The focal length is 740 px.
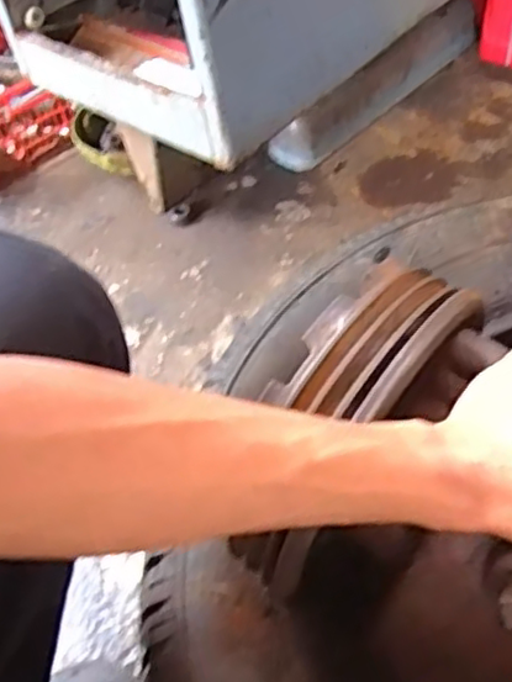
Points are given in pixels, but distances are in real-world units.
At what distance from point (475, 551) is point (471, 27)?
1054 mm

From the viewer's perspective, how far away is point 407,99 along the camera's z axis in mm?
1145

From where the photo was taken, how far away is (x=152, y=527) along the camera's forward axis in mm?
325

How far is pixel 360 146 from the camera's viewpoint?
1069mm

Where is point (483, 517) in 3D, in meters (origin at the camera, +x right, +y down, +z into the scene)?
(0.105, 0.078, 0.362)

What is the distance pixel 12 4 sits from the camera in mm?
908

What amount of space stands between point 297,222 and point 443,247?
331 mm

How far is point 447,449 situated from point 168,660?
0.241m

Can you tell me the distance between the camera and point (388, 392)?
40.1 cm

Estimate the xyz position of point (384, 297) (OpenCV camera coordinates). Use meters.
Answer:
(0.076, -0.027, 0.438)

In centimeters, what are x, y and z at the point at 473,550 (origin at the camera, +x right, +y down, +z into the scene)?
(10.9, 10.0, 39.5)

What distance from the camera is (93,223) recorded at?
3.435 ft

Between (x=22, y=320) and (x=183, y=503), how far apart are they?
4.54 inches

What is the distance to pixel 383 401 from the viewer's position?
40.1cm

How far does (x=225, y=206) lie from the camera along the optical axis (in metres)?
1.032

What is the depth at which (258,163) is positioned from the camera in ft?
3.511
